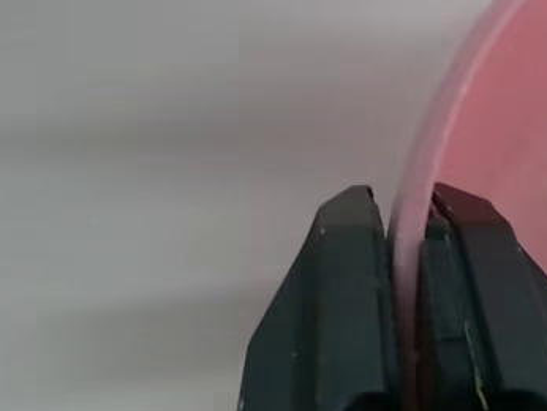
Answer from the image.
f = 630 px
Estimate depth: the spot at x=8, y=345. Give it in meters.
0.123 meters

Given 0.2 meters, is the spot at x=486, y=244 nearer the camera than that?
yes

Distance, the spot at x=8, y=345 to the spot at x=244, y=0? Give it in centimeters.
9.1 centimeters

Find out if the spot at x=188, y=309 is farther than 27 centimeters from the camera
no

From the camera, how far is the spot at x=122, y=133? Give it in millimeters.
138 millimeters

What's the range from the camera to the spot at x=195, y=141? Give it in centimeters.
13.9 centimeters

